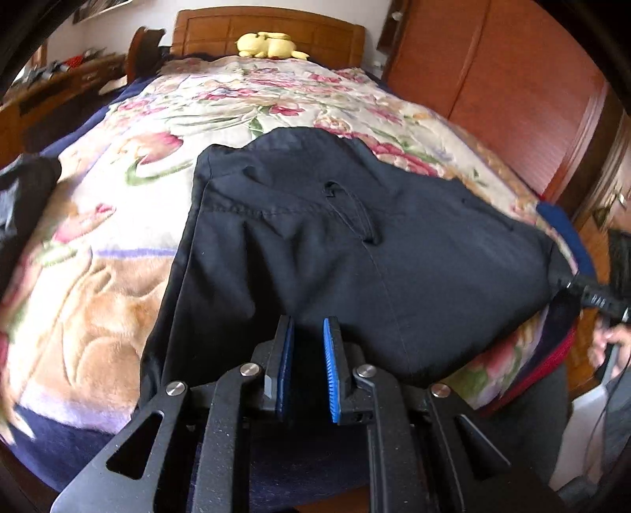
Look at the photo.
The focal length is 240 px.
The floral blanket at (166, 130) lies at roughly 14.2 inches from the camera.
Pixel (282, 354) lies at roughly 3.5 inches from the camera.
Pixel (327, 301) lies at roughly 5.5 inches from the camera.
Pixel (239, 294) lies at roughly 5.2 inches from the camera.
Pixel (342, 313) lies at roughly 5.4 inches from the camera.
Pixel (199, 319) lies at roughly 4.6 inches from the camera.
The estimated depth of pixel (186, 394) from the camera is 2.5 inches.
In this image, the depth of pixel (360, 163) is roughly 9.8 inches.
